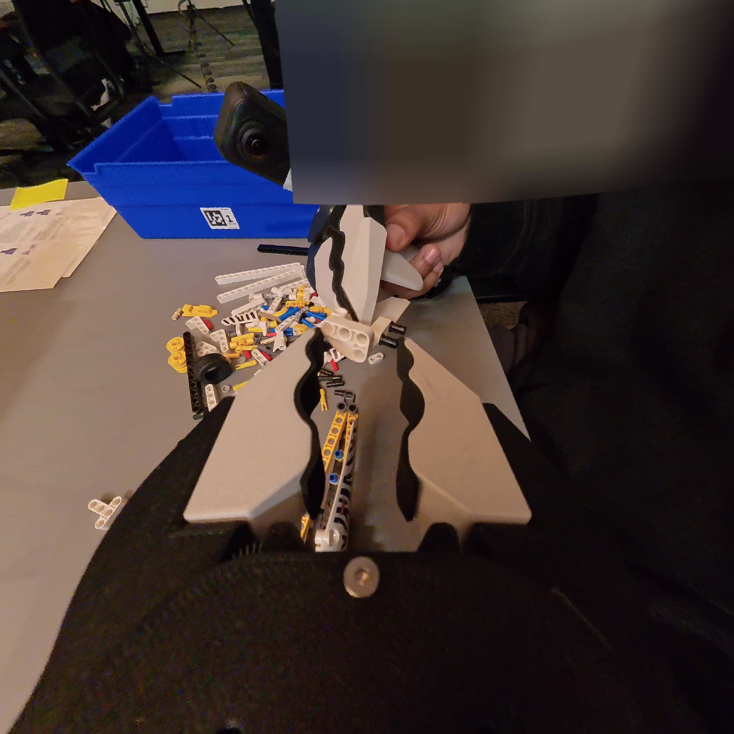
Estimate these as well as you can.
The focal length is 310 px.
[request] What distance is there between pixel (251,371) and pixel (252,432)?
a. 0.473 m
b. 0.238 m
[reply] b. 0.238 m
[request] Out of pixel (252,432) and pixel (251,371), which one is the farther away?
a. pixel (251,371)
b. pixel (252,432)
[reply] a. pixel (251,371)
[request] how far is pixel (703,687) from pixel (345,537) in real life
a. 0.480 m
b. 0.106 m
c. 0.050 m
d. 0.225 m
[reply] d. 0.225 m
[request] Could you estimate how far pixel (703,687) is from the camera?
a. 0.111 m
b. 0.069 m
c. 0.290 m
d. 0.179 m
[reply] d. 0.179 m
